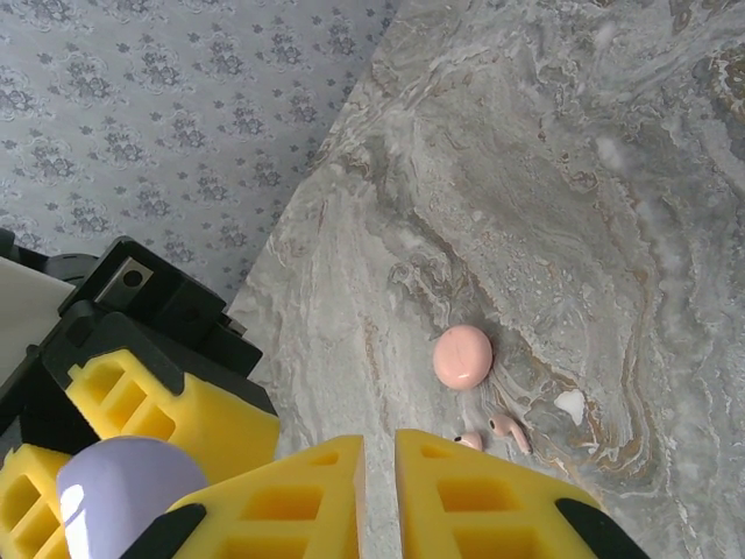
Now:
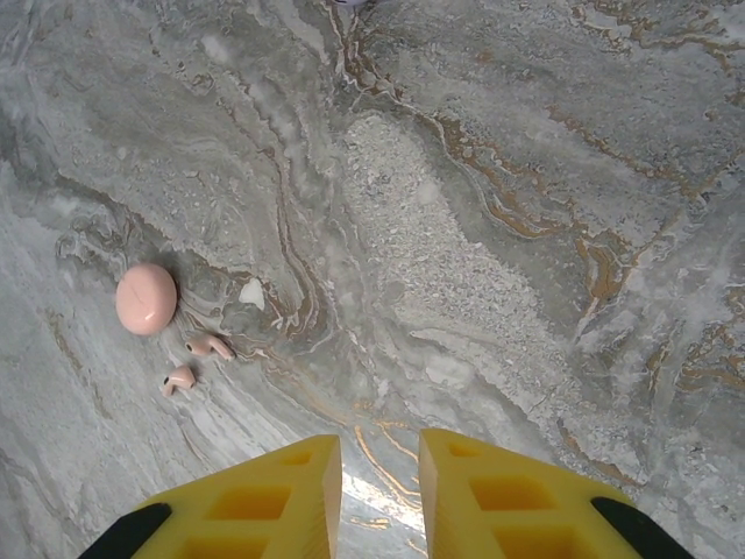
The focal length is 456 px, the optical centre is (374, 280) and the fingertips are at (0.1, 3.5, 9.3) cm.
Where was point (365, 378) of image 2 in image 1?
out of view
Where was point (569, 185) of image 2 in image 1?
out of view
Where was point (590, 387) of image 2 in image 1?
out of view
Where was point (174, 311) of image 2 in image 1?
[483, 379]
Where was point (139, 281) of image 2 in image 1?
[465, 342]
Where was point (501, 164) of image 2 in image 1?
out of view
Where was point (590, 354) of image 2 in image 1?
out of view
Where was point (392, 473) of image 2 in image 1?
out of view
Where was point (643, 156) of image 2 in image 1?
out of view
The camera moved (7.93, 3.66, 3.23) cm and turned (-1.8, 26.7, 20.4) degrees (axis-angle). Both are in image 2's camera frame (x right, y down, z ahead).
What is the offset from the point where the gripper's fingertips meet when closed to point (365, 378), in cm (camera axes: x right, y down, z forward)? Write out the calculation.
Same point in image 1: out of view, so can't triangulate
Depth by eye ≈ 24.8 cm
Right of the camera = (x - centre x) · depth / focal length = (365 - 374) · 24.8 / 456 = -0.5 cm
Down from the camera = (y - centre y) · depth / focal length = (378 - 280) · 24.8 / 456 = 5.3 cm
Offset = (right, down, depth) - fingertips = (-0.5, 5.3, 24.8) - (0.1, 3.5, 9.3) = (-0.6, 1.8, 15.5) cm
Would closing now pinch that exact spot? no
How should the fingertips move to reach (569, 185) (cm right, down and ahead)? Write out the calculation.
Same point in image 1: out of view, so can't triangulate
Depth by eye ≈ 20.9 cm
Right of the camera = (x - centre x) · depth / focal length = (569 - 374) · 20.9 / 456 = 8.9 cm
Down from the camera = (y - centre y) · depth / focal length = (185 - 280) · 20.9 / 456 = -4.4 cm
Offset = (right, down, depth) - fingertips = (8.9, -4.4, 20.9) - (0.1, 3.5, 9.3) = (8.8, -7.9, 11.6) cm
Would closing now pinch that exact spot? no
